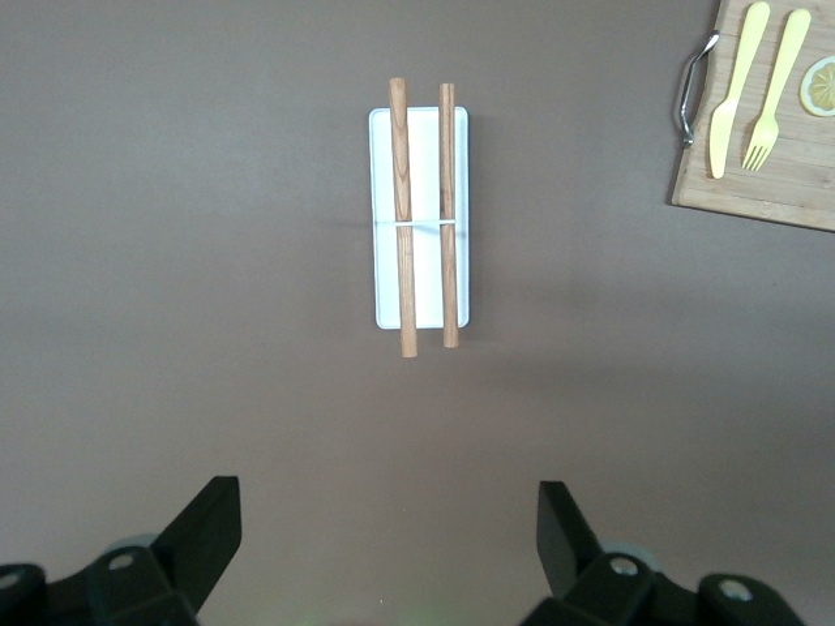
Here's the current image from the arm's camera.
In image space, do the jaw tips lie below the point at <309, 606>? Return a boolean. false
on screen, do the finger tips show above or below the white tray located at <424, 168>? below
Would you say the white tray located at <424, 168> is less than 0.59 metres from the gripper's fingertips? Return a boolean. true
